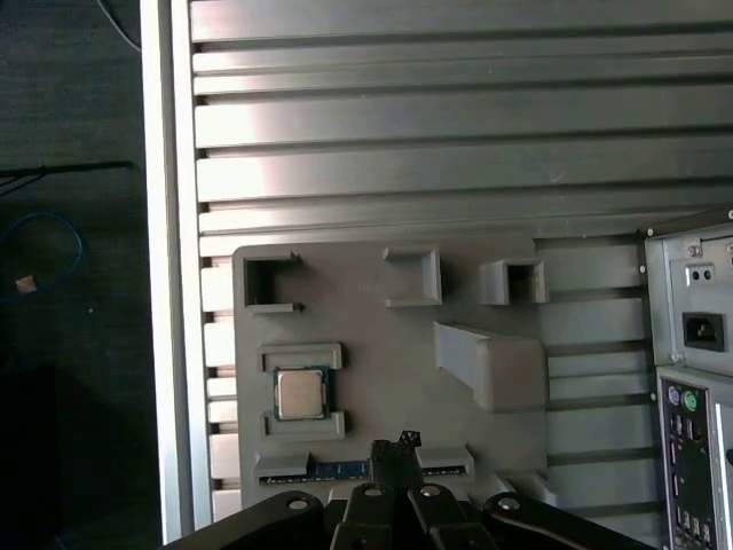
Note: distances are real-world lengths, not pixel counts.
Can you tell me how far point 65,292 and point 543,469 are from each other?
1.240 meters

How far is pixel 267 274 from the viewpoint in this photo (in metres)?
0.323

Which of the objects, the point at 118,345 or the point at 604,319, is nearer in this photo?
the point at 604,319

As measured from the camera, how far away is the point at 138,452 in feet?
3.771

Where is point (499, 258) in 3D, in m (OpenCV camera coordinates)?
(0.097, -0.017, 0.328)

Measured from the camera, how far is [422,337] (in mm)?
324

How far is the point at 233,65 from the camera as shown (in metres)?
0.335

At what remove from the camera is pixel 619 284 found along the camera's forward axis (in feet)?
1.102

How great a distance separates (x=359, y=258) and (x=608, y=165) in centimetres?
20.1

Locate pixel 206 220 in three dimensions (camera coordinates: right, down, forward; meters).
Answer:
(-0.116, -0.044, 0.331)

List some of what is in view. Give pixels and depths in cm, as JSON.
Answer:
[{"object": "memory stick", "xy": [340, 468], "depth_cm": 31.3}]

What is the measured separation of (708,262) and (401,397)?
0.723 feet

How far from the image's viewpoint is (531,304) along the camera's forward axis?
328mm

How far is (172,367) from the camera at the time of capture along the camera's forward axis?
326mm

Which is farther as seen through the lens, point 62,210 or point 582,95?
point 62,210

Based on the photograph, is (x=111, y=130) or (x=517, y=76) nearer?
(x=517, y=76)

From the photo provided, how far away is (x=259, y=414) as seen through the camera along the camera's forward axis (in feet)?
1.046

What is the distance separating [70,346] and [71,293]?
13.6cm
